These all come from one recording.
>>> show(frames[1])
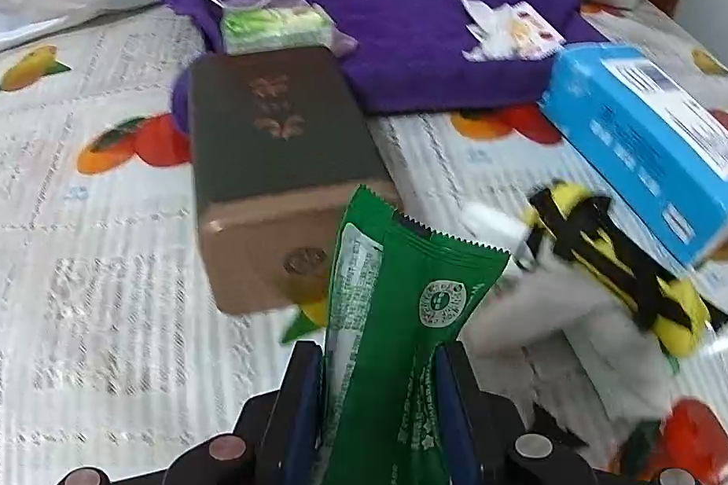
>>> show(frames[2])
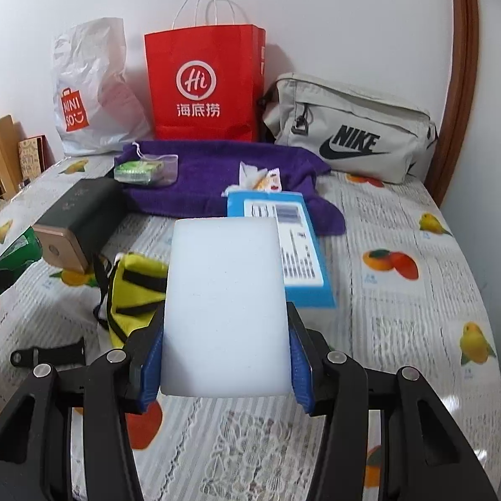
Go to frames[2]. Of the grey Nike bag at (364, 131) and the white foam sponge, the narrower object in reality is the white foam sponge.
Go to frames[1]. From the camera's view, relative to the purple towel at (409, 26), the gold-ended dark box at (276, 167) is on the left.
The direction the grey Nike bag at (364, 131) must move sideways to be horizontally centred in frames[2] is left.
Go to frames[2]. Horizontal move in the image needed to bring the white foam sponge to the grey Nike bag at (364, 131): right.
